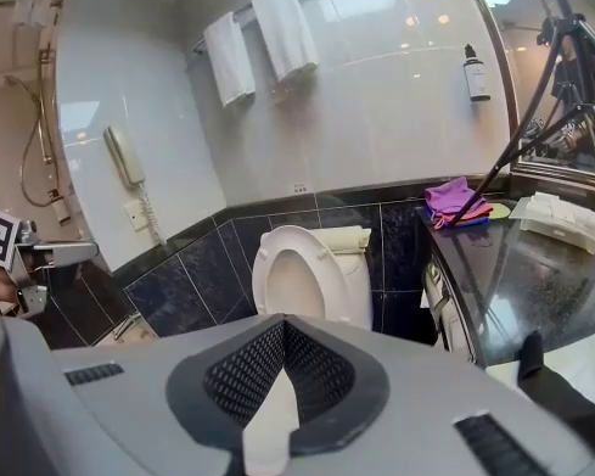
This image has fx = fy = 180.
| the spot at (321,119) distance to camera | 53.8 centimeters |
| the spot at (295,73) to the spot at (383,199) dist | 49.0 centimeters |
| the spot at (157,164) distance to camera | 53.6 centimeters |
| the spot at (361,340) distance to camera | 8.1 centimeters |
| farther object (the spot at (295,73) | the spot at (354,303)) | the spot at (354,303) |
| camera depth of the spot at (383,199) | 59.5 centimeters |
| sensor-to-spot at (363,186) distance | 60.1 centimeters |
